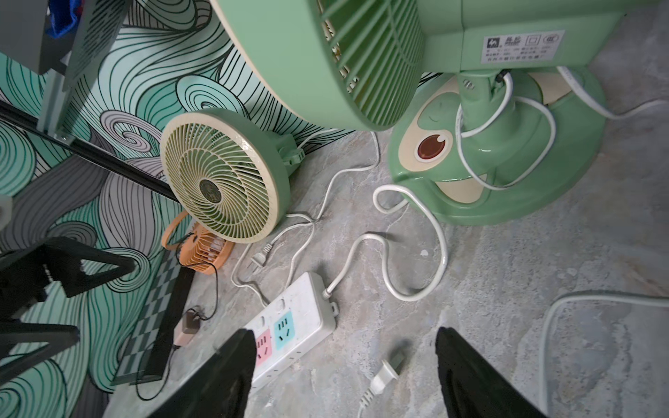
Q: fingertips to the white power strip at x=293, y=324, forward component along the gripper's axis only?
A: 14.5 centimetres
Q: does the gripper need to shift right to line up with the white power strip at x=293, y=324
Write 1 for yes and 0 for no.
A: 0
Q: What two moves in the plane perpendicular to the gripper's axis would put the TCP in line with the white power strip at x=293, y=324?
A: left: 6.1 centimetres, then down: 17.6 centimetres
